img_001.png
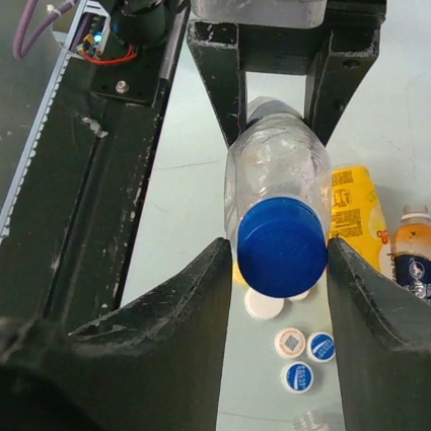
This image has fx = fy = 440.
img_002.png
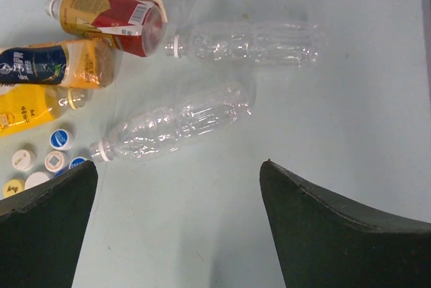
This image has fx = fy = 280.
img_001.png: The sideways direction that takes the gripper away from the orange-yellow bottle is left.
